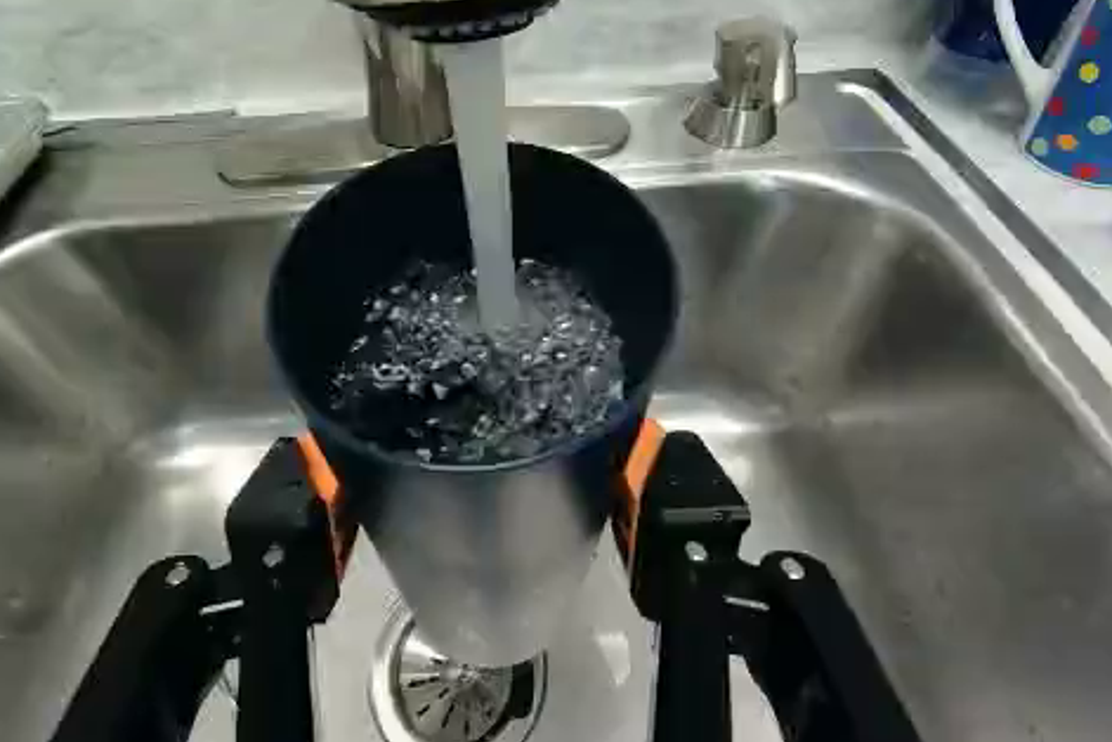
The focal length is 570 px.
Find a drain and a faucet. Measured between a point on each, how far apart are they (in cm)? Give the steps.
Drain: pixel (454, 717), depth ≈ 34.9 cm
Faucet: pixel (733, 114), depth ≈ 33.1 cm
Gap in the image plane ≈ 40.2 cm
Depth gap = 34.9 − 33.1 = 1.8 cm
Straight-line distance = √(gap in the image plane² + depth gap²) = √(40.2² + 1.8²) = 40.2 cm
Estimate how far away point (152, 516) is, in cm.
41.4
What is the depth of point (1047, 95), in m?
0.293
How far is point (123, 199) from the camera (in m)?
0.350
